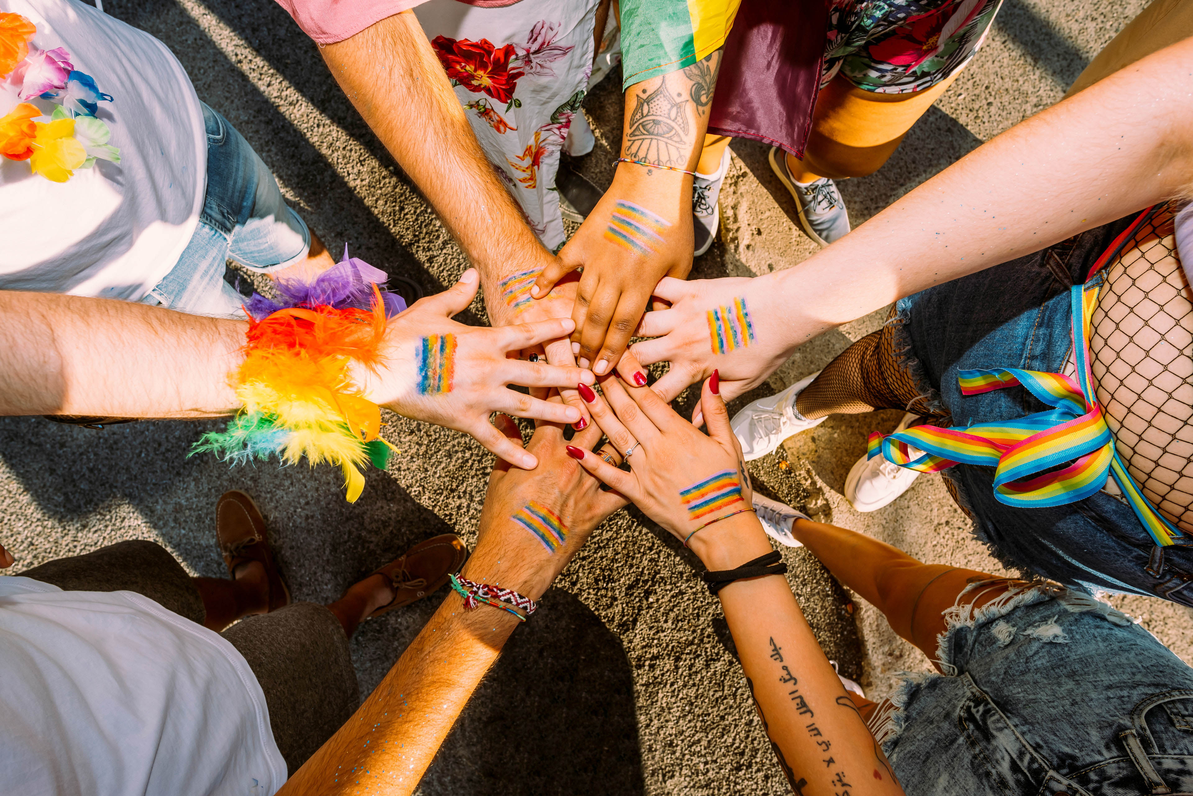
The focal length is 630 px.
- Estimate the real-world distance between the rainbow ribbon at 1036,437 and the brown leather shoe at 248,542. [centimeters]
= 107.3
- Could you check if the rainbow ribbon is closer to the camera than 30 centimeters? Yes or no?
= No
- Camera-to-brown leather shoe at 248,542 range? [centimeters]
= 101.9
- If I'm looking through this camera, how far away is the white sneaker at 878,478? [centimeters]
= 98.9
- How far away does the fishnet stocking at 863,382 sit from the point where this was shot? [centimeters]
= 88.6
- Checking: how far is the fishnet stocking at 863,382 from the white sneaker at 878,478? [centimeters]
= 19.3
